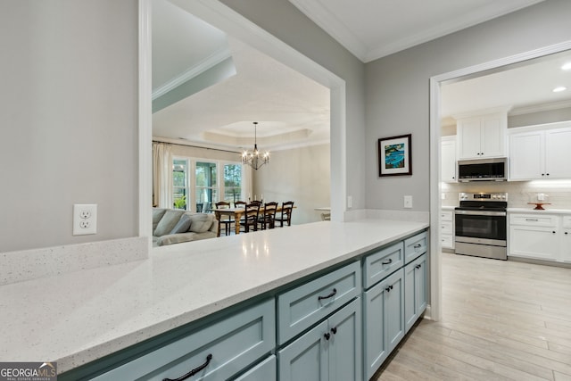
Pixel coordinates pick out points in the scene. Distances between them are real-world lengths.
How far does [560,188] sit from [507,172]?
79 cm

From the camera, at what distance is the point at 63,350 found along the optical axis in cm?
50

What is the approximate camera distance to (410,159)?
251cm

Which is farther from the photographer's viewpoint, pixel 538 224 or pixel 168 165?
pixel 168 165

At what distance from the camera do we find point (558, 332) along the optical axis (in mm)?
2205

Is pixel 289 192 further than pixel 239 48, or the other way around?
pixel 289 192

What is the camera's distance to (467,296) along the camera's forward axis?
295cm

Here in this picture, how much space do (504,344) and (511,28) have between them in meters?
2.45

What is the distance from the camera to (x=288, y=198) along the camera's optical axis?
7805mm

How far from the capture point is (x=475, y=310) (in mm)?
2615

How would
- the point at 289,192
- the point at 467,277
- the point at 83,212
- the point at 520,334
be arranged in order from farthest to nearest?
the point at 289,192 → the point at 467,277 → the point at 520,334 → the point at 83,212

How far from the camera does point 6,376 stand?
472mm

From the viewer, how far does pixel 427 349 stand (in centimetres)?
198

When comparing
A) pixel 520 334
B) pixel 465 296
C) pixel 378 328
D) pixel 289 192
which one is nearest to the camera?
pixel 378 328

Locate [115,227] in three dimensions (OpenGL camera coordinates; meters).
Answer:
(-0.70, -0.15, -1.08)

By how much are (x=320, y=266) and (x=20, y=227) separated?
1.06m

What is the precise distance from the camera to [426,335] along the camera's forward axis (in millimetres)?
2152

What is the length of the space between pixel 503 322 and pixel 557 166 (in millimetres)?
3334

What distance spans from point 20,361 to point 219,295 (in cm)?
40

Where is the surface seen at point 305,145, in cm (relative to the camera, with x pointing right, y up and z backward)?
(56, 126, -742)

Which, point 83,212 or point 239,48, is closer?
point 83,212

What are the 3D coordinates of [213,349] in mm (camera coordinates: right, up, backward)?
(-201, -445, -738)

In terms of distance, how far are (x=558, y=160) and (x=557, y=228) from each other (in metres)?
1.08
